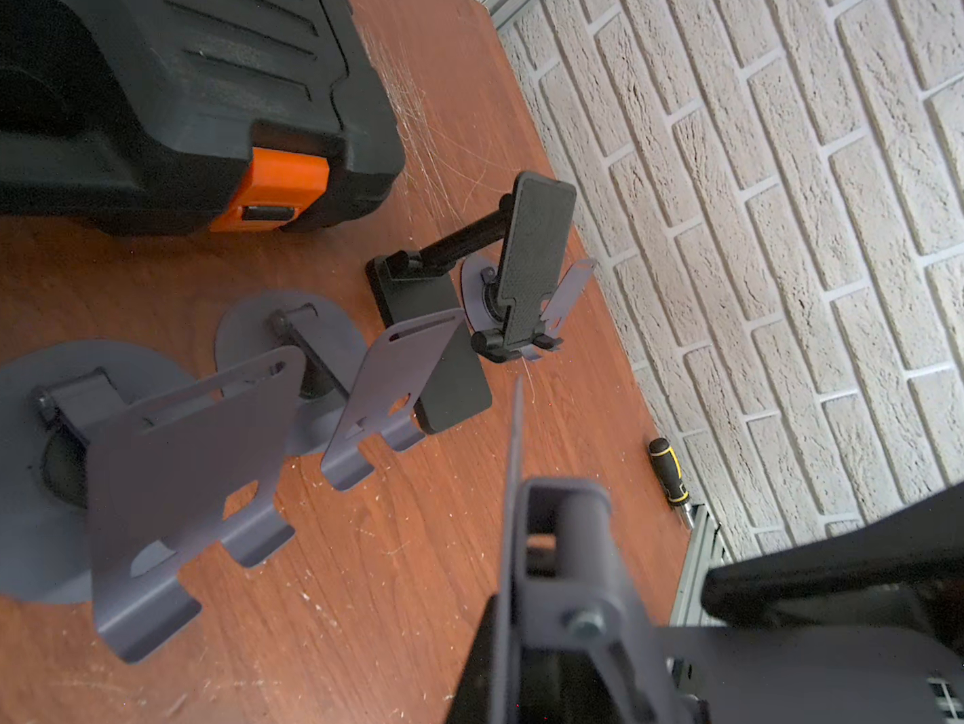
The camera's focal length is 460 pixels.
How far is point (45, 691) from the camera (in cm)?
14.1
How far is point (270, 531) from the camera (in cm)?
17.9
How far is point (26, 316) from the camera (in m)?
0.162
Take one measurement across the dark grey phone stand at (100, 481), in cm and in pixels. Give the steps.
Physical span ≈ 9.8 cm
Edges: (95, 624), (106, 341)
Span in the image = √((106 - 95)² + (624 - 341)²) = 283 px
